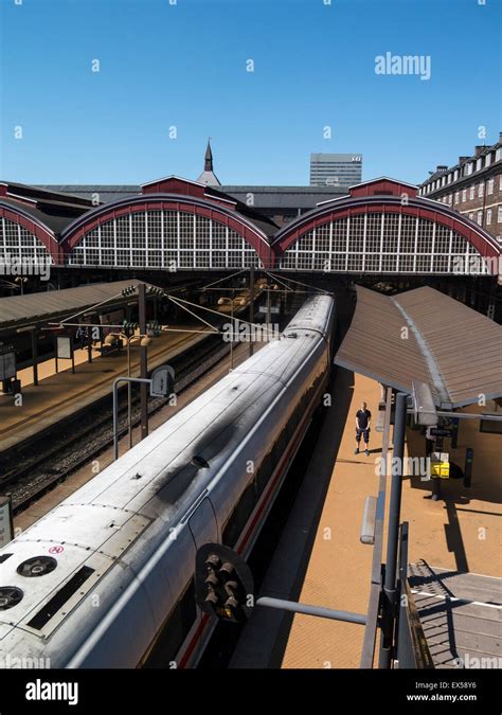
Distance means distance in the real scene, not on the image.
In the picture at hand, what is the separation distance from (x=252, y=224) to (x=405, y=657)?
137 feet

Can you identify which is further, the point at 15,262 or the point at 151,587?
the point at 15,262

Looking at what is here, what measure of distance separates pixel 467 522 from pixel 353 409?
37.4ft

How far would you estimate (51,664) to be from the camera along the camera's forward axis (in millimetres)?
5848

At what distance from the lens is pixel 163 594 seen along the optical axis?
761 centimetres

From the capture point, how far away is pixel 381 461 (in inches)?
774

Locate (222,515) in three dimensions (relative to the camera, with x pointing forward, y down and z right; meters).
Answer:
(10.11, 2.84, -0.50)

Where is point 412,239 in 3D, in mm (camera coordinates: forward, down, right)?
(44844, -9374, 12879)

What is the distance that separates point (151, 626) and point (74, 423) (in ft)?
58.0

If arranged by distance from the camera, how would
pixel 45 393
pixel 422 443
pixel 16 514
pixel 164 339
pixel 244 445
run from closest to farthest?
pixel 244 445
pixel 16 514
pixel 422 443
pixel 45 393
pixel 164 339

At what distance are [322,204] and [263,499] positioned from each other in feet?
119

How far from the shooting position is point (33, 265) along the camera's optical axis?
49375mm

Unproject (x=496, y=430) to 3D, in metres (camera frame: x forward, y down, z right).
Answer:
(22.88, 2.97, 9.97)

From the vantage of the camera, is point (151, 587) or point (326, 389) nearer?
point (151, 587)

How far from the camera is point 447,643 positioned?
27.7ft

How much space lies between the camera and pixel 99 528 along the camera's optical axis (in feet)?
26.2

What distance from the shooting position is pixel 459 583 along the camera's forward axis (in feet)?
35.5

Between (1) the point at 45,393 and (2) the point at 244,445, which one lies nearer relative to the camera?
(2) the point at 244,445

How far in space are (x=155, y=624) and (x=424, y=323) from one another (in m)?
20.5

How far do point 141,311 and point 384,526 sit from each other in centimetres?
926

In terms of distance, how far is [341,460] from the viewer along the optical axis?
20.5 m

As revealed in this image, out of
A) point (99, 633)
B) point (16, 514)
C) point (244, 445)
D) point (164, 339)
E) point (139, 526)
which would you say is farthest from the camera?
point (164, 339)

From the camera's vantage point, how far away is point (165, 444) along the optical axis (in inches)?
435
